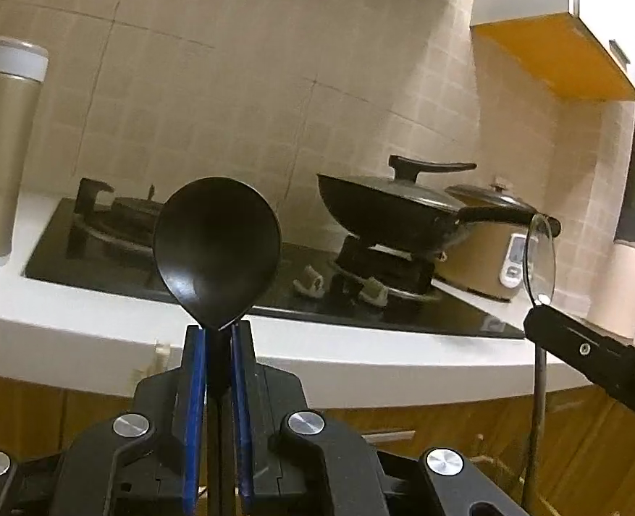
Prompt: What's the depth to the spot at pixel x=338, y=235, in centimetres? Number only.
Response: 106.2

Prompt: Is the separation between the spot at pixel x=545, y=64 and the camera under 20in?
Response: No

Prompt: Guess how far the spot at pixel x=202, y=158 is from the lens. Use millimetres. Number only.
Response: 867

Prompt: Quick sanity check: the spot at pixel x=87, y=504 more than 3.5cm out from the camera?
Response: Yes

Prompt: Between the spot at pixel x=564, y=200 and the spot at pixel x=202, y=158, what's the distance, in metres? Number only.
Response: 1.197

